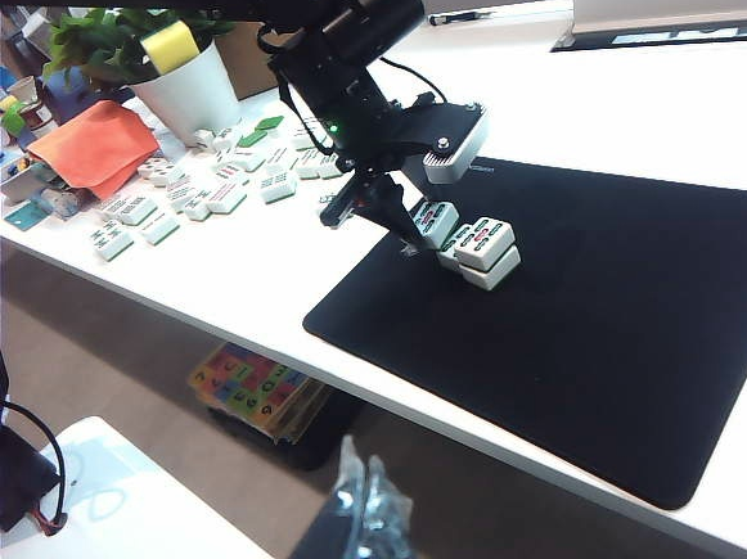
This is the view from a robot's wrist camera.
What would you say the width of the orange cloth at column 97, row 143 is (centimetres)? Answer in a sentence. Width-wise, the orange cloth at column 97, row 143 comes in at 15.5 cm.
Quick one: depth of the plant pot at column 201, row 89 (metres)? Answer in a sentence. The depth of the plant pot at column 201, row 89 is 0.928 m.
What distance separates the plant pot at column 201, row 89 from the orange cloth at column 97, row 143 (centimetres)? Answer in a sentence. Measured in 3D, the distance from the plant pot at column 201, row 89 to the orange cloth at column 97, row 143 is 19.0 cm.
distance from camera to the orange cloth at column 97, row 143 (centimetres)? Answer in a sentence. The estimated depth of the orange cloth at column 97, row 143 from the camera is 93.9 cm.
